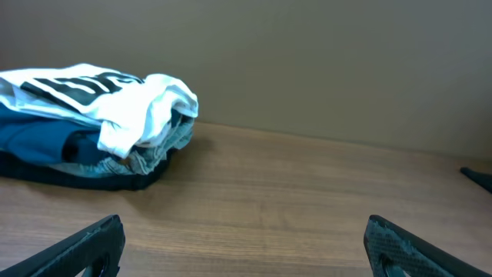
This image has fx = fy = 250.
The cloth at column 44, row 141: still ahead of the fingertips after they advance 32 cm in the direction they face?
A. Yes B. No
B
Whether the dark fabric at column 16, row 169 is to the gripper's right.
A. Yes B. No
B
Relative to my fingertips, how far to the side is the cloth at column 44, row 141?
A. left by 24.2 cm B. right by 24.2 cm
A
